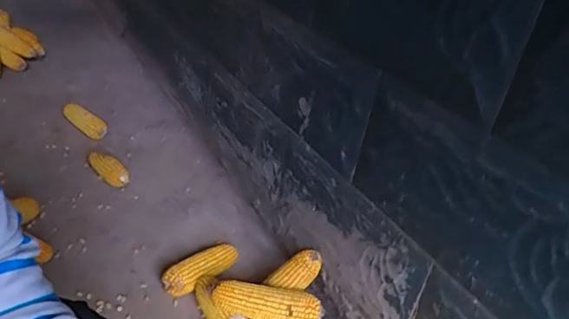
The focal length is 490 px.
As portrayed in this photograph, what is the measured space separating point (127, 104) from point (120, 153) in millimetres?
339

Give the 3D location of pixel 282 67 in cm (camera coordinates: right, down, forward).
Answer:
(-0.4, -16.5, 86.7)

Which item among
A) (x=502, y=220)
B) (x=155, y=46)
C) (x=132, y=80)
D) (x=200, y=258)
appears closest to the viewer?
(x=502, y=220)

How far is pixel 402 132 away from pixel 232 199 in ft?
2.029

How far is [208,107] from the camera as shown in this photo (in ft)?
4.055

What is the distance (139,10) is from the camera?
157.9 centimetres

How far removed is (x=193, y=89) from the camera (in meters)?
1.300

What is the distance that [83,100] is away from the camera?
1.588 meters

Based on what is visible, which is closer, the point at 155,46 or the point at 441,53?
the point at 441,53

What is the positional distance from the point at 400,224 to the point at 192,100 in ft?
2.713

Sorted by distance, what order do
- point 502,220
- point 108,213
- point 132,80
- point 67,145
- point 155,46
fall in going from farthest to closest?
point 132,80 → point 155,46 → point 67,145 → point 108,213 → point 502,220

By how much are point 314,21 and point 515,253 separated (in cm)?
46.3

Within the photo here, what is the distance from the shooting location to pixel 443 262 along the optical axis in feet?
2.103

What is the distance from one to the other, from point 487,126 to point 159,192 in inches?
35.09

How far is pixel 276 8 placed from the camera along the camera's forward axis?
0.850 m

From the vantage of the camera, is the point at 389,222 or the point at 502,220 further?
the point at 389,222

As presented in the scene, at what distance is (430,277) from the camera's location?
0.662 meters

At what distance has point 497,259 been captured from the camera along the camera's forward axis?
22.32 inches

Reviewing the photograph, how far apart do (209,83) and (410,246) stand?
2.308ft

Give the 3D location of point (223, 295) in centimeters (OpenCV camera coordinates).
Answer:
(-10.4, 23.0, 82.4)

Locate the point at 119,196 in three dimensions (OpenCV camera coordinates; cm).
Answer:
(-40.1, 9.0, 118.0)

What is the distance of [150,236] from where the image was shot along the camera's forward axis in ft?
3.481

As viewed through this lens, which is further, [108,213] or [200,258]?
[108,213]
